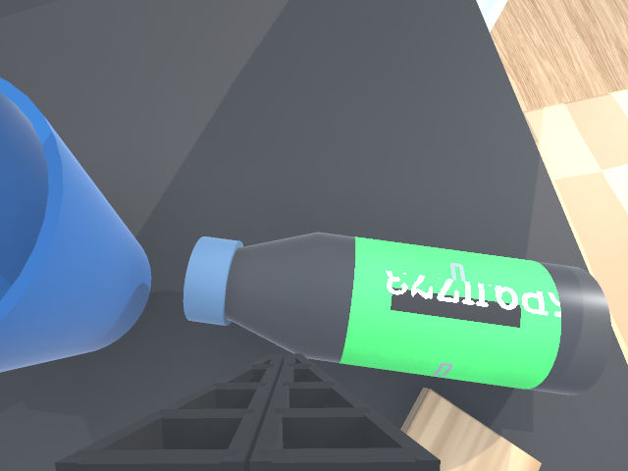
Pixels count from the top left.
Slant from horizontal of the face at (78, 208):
82 degrees
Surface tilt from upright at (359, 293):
85 degrees
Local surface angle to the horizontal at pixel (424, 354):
48 degrees
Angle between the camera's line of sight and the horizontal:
73 degrees
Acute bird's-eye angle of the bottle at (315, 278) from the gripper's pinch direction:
8 degrees
